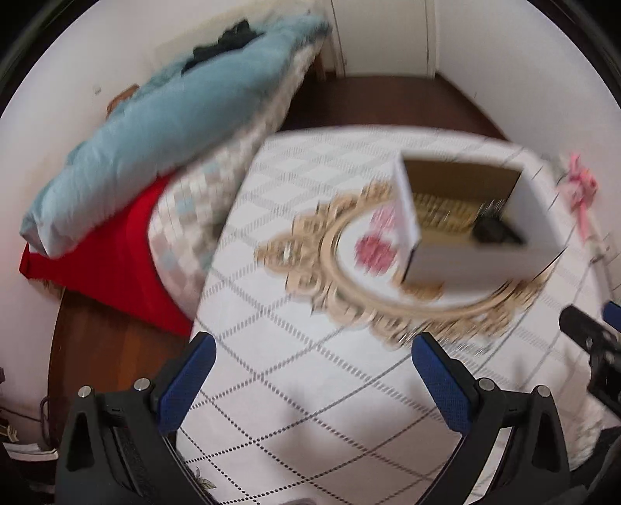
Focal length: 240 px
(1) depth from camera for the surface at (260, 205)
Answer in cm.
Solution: 31.3 centimetres
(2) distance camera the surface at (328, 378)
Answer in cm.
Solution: 19.4 centimetres
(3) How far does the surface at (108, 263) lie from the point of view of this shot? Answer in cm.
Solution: 32.5 centimetres
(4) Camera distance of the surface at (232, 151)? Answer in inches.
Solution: 15.5 inches
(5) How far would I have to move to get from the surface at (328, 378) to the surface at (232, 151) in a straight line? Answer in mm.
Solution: 404 millimetres
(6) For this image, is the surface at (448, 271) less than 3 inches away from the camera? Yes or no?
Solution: no
